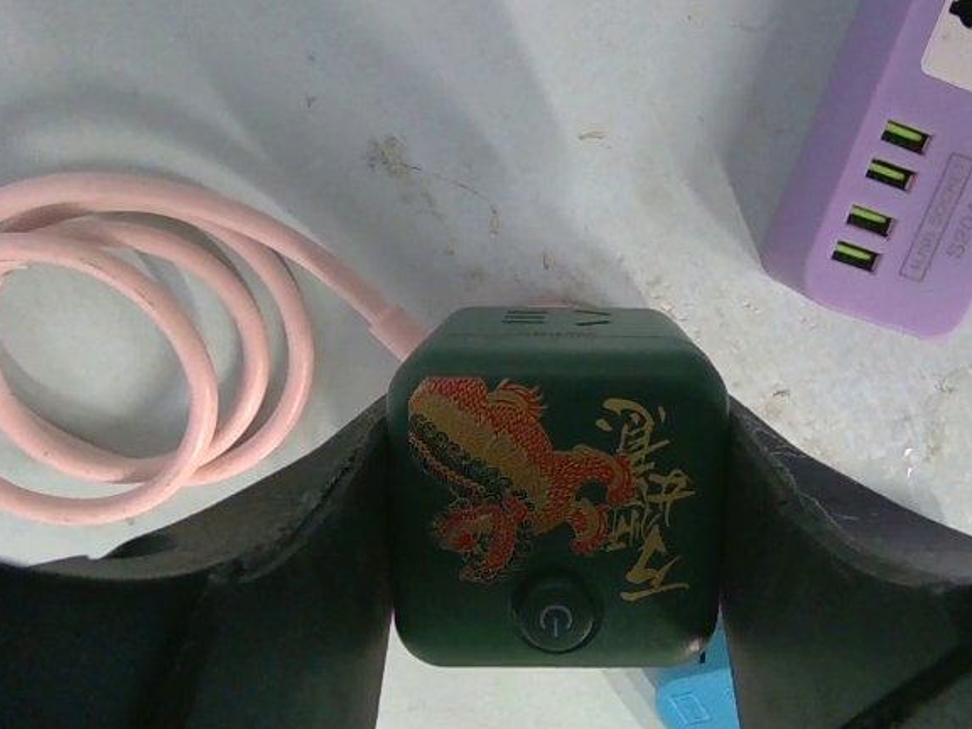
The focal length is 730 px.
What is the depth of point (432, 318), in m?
0.212
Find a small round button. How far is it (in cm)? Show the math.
Pixel: (556, 603)
Endpoints: (517, 615), (594, 615)
Size in the image = 594 - 517 = 77 px
Actual size ~ 1.2 cm
Depth = focal length * actual size / size in the image = 730 * 1.2 / 77 = 11.4 cm
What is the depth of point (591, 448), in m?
0.116
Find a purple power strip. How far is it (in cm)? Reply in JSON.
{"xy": [883, 240], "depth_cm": 18.4}
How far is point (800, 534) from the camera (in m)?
0.082
